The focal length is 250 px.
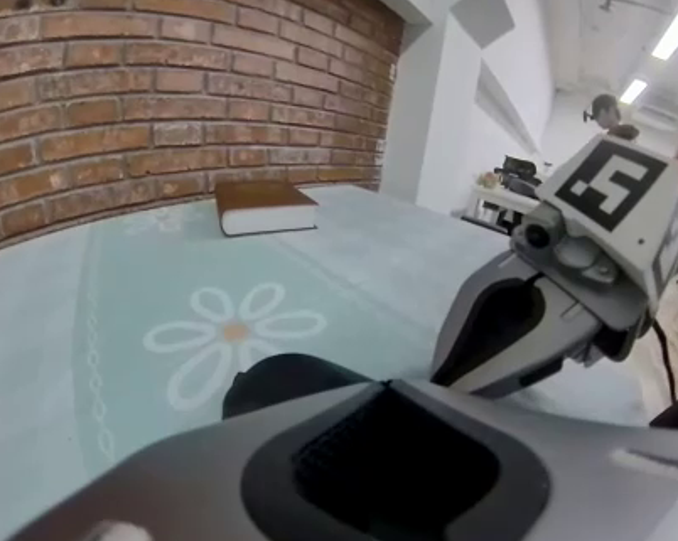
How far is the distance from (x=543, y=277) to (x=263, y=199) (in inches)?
16.24

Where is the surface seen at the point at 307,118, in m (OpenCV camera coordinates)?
(-0.102, -0.450, 0.693)

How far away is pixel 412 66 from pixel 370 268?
908 millimetres

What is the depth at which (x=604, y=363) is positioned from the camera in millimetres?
183

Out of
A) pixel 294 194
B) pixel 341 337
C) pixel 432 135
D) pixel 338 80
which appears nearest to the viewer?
pixel 341 337

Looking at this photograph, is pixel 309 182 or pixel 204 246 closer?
pixel 204 246

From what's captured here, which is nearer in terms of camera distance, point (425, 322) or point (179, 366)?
point (179, 366)

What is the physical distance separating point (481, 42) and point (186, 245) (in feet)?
4.490

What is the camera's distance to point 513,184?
4.789ft

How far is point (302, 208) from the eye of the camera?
16.60 inches

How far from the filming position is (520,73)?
1.462 metres

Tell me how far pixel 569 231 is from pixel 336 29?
866mm

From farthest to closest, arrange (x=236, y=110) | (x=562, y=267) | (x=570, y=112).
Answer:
(x=570, y=112)
(x=236, y=110)
(x=562, y=267)

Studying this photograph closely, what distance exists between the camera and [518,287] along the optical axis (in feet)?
0.482

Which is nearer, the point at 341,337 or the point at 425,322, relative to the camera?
the point at 341,337

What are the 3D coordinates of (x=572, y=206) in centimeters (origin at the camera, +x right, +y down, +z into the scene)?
(13.4, -3.7, 10.9)

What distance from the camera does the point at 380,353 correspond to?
0.209 m

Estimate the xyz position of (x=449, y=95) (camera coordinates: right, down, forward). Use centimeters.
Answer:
(41.1, -68.7, 80.5)

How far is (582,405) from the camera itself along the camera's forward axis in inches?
5.76

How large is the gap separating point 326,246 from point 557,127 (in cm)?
530.9

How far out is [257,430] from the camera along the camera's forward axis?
0.075 metres

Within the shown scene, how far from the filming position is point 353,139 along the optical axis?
0.844m

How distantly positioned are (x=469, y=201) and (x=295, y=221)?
1.423 metres
